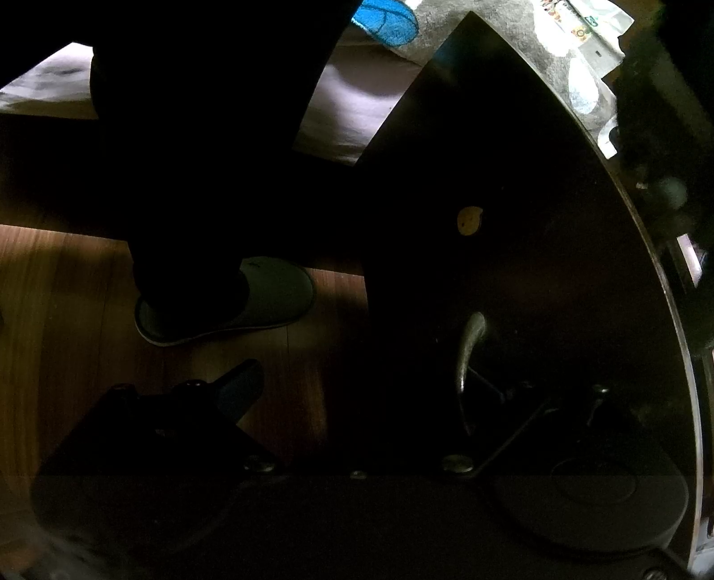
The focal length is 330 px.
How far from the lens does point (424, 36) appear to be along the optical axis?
0.249 metres

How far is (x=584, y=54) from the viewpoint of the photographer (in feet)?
0.996

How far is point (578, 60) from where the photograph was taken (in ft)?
0.909

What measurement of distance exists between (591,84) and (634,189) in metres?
0.154

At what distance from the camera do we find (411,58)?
10.45 inches

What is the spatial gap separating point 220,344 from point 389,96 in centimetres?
39.1

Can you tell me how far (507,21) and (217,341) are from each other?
1.774ft

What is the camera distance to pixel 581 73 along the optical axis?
0.936 feet

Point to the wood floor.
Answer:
(53, 313)

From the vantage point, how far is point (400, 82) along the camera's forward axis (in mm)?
289

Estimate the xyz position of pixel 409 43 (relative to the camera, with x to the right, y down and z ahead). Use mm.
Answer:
(50, -232, 252)

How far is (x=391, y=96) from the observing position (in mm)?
299

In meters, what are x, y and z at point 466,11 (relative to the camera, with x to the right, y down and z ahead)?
(0.106, -0.267, 0.227)

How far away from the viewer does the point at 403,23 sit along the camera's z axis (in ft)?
0.772

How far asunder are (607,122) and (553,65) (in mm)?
166
